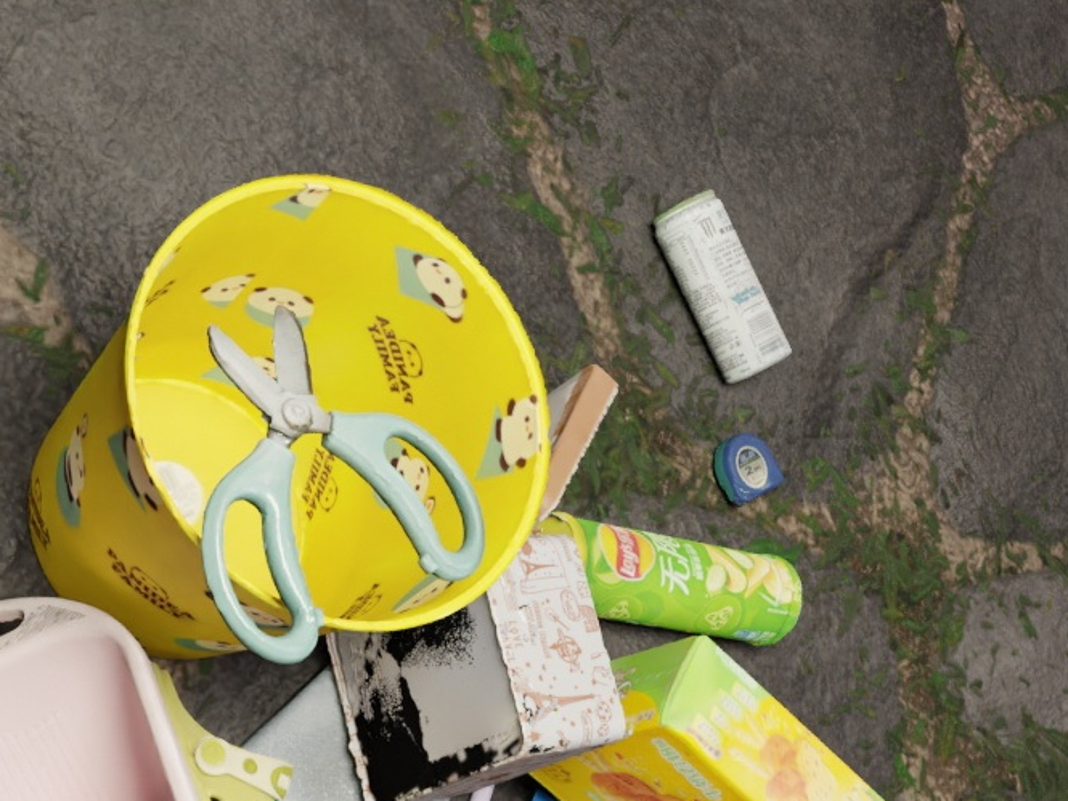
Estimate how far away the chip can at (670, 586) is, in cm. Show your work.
Edge pixels: (538, 529), (801, 583)
Physical size across the view ≈ 19.7 cm
Size in pixels = sqrt((801 - 538)^2 + (583 - 529)^2) = 268 px
Focal length ≈ 1470 px
Distance = focal length * physical size / size in pixels = 1470 * 19.7 / 268 = 108.1 cm
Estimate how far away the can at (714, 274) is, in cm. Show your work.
Edge pixels: (680, 202), (761, 372)
Physical size across the view ≈ 15.1 cm
Size in pixels = sqrt((761 - 680)^2 + (372 - 202)^2) = 188 px
Distance = focal length * physical size / size in pixels = 1470 * 15.1 / 188 = 118.1 cm
